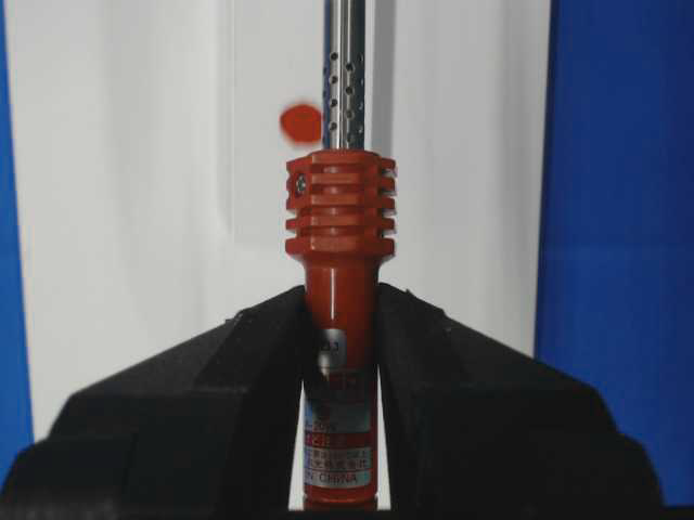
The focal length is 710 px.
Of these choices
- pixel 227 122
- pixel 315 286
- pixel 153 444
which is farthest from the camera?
pixel 227 122

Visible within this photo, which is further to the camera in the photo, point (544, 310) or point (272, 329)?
point (544, 310)

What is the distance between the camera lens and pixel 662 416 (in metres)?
0.36

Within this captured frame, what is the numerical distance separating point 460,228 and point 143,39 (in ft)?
0.52

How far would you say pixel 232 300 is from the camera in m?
0.31

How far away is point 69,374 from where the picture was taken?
0.30m

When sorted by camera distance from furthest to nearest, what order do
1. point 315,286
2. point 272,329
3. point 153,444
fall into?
point 315,286 > point 272,329 > point 153,444

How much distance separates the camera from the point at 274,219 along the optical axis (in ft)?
1.00

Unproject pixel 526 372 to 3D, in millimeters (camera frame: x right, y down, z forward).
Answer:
(23, 13, 90)

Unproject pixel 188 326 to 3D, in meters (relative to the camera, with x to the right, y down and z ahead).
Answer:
(-0.068, 0.025, 0.310)

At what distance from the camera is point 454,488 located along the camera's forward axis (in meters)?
0.07

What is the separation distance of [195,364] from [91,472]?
0.084 ft

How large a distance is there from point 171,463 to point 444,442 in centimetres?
2.8

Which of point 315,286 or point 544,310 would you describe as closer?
point 315,286

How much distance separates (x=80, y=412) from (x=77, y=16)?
0.814 feet

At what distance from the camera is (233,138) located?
0.967 feet

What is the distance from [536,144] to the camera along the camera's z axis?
322mm

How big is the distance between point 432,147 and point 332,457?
0.649 feet

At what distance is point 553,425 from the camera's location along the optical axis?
7.6 centimetres

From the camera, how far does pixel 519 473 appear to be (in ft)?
0.23

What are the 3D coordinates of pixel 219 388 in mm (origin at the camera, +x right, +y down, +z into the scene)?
(-14, 14, 81)

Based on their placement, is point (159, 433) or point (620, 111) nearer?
point (159, 433)

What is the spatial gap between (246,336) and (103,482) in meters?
0.04
